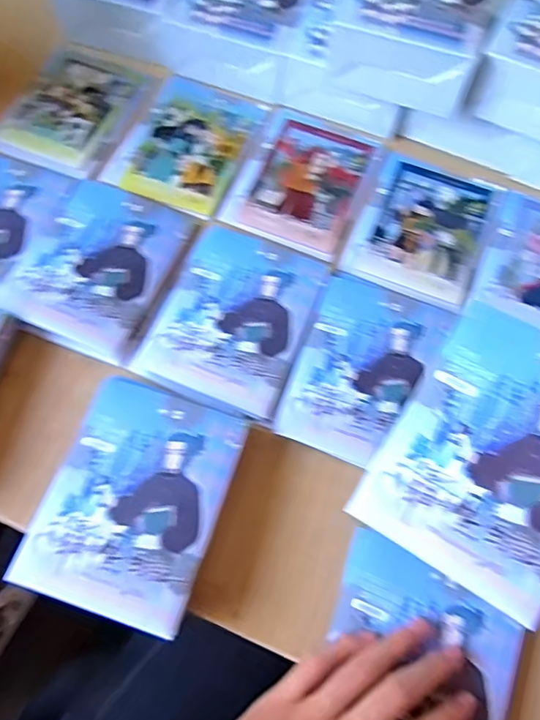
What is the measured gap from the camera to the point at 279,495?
0.376 m

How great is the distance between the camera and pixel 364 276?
0.445 meters

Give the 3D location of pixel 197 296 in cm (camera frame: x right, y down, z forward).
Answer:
(-5.8, -5.1, 42.2)

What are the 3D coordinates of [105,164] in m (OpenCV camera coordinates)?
(-0.150, -0.178, 0.480)

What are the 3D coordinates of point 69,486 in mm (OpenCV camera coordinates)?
(-132, 84, 345)

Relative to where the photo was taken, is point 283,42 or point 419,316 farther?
point 283,42

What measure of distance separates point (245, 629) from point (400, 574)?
0.353 feet

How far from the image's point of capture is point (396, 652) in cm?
31.8

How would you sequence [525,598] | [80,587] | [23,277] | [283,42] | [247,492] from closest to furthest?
[525,598], [80,587], [247,492], [23,277], [283,42]

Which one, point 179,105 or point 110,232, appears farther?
point 179,105

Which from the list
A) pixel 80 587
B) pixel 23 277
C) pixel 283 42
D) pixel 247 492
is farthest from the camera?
pixel 283 42

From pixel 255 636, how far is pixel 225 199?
34.8 cm

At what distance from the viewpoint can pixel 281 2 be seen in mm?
487

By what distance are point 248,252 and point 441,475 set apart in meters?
0.240

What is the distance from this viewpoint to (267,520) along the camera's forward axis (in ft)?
1.212

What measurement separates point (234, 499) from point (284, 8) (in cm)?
43.8

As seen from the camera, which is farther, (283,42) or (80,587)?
(283,42)

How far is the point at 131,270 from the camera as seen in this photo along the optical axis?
1.397 feet

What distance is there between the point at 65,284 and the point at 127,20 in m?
0.257

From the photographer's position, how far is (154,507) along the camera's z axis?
1.112ft

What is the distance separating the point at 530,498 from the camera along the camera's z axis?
0.283m

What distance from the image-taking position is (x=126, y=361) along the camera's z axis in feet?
1.336

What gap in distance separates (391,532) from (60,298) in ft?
0.974
